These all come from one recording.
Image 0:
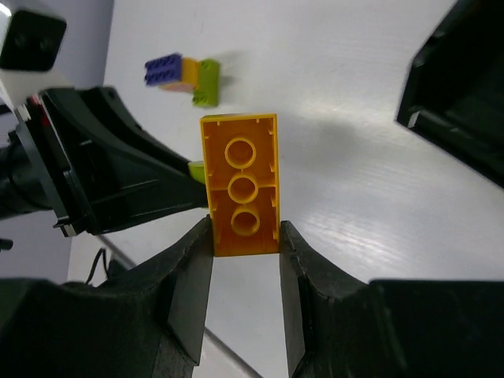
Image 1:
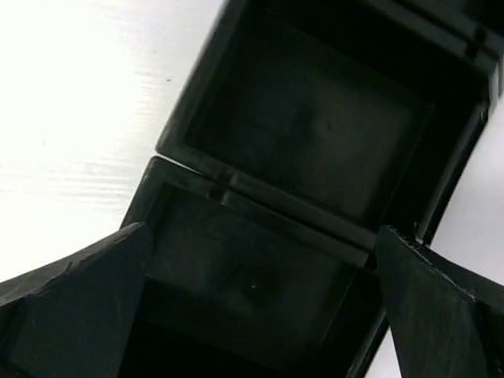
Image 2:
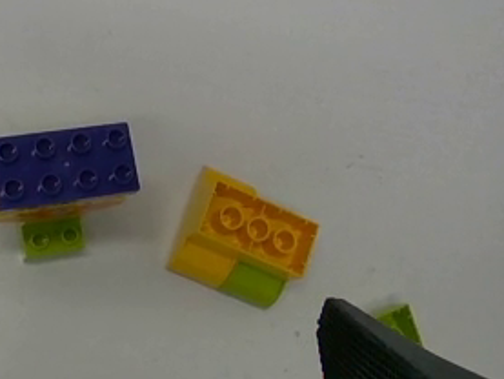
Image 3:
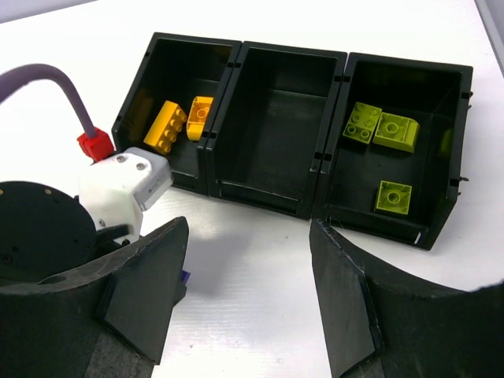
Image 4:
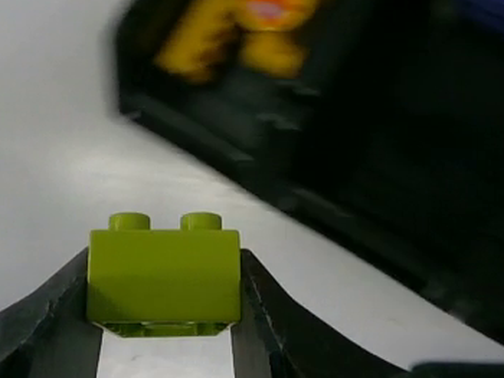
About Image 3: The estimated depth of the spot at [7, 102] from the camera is 504 mm.
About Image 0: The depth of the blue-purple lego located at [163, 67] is 375 mm.
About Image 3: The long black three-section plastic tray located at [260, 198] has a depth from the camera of 339 mm.
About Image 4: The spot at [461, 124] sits 339 mm from the camera.
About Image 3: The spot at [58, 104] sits 483 mm from the camera.
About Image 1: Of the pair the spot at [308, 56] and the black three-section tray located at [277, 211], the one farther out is the spot at [308, 56].
